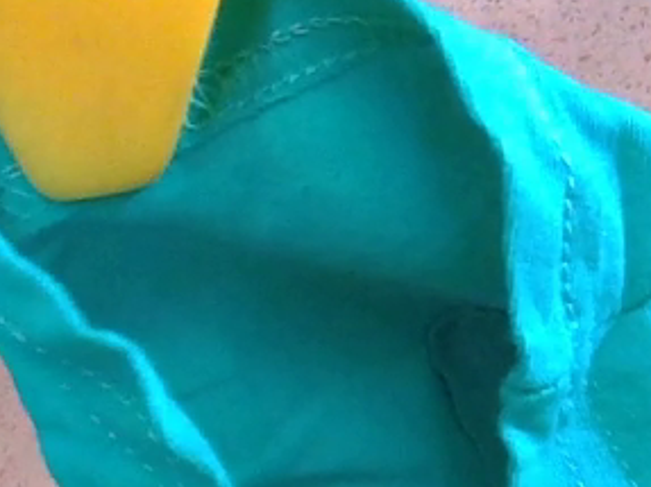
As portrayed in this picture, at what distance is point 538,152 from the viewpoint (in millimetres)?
97

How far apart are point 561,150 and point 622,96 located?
299mm

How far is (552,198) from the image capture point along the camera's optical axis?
97mm

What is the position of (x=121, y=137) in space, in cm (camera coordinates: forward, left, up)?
(9.4, 2.2, 1.1)

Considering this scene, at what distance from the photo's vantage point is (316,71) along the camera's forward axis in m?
0.103

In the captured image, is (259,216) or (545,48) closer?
(259,216)

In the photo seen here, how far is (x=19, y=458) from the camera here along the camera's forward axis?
0.522 m

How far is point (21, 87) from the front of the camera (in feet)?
0.280

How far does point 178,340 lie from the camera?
0.114 metres

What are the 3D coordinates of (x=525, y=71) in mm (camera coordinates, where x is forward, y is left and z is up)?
(99, -21, 18)

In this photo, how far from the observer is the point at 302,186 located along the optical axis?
10.7 centimetres

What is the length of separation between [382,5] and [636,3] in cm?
33.3

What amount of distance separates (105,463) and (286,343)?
1.43 inches

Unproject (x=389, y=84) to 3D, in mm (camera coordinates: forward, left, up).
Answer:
(102, -7, 17)

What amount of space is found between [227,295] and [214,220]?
1.2cm

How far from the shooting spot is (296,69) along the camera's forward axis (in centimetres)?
10.3

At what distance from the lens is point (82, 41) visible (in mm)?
84

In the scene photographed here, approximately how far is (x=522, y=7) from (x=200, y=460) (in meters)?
0.399
